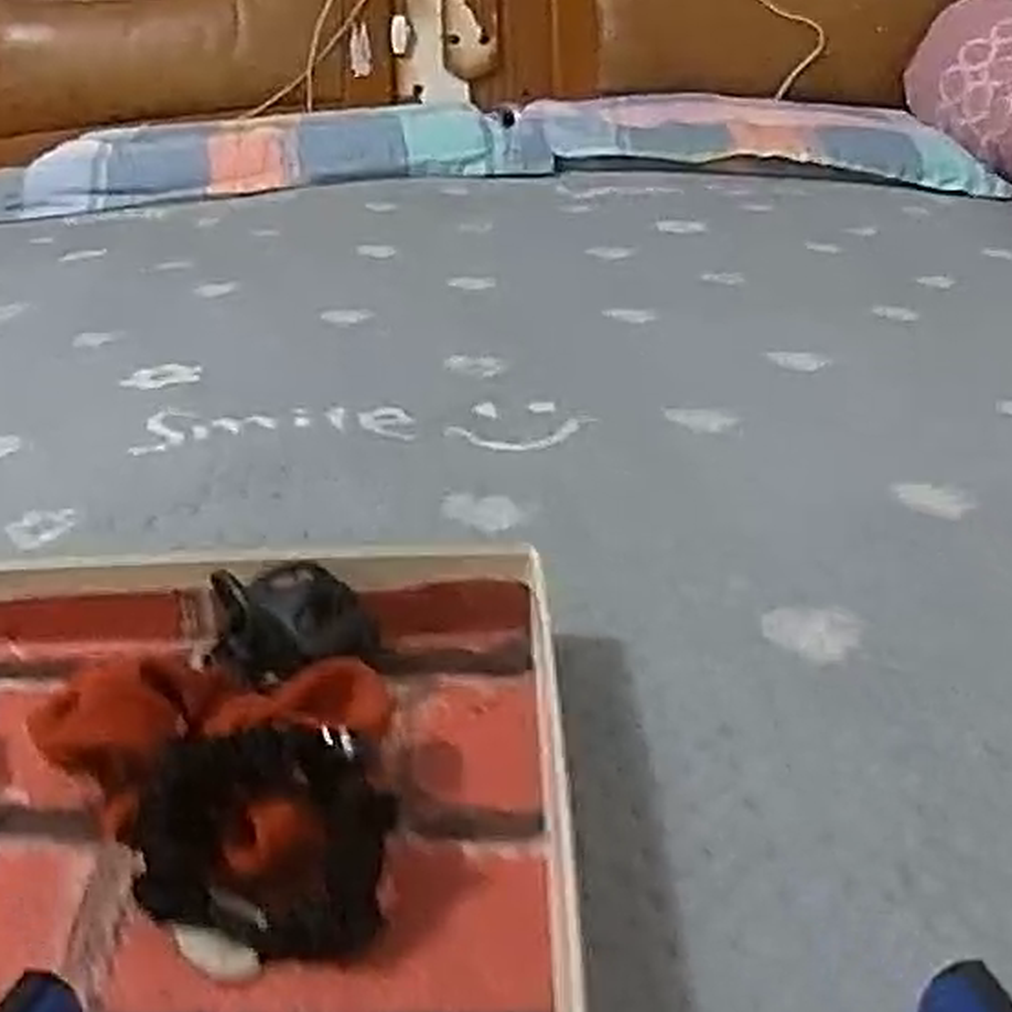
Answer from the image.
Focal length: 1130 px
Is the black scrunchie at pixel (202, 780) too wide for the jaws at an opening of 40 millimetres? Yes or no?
Yes.
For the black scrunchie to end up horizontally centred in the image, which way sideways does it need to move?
Right.
